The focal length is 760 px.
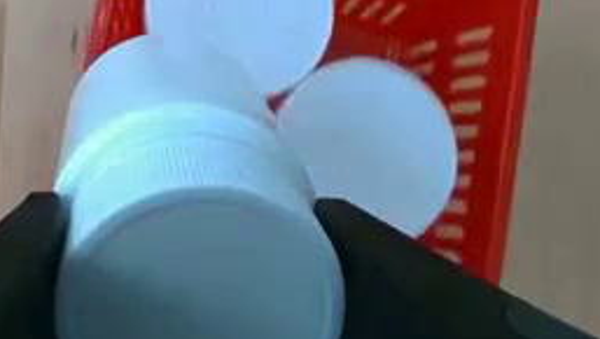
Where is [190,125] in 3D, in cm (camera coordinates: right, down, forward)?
(-1.5, -0.6, 9.9)

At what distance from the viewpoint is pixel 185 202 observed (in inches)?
3.32

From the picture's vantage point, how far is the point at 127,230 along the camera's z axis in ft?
0.28

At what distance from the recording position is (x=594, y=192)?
0.28 m

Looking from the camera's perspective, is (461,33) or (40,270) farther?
(461,33)

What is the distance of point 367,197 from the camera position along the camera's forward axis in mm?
186

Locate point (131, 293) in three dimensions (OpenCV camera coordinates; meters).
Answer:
(-0.020, 0.014, 0.087)

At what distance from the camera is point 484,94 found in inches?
8.38

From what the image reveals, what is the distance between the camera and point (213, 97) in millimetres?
110

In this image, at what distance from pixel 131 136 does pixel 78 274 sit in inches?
0.84

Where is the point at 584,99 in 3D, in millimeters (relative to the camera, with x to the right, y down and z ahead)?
(95, -25, 284)

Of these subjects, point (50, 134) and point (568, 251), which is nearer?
point (50, 134)

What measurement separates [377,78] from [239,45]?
0.111 ft

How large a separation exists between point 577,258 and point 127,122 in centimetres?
21.4

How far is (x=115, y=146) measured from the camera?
0.318 feet

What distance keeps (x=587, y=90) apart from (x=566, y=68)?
1.0 cm

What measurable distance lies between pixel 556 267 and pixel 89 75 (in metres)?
0.19

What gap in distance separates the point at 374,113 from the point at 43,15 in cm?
11.3

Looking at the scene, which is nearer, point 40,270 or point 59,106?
point 40,270

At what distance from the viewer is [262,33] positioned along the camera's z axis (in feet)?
0.59

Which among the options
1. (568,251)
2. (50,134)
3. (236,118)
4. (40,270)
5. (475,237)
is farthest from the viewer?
(568,251)

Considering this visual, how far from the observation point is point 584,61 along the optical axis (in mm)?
285

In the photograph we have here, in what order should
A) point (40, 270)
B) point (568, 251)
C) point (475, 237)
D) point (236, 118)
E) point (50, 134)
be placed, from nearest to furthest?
point (40, 270), point (236, 118), point (475, 237), point (50, 134), point (568, 251)
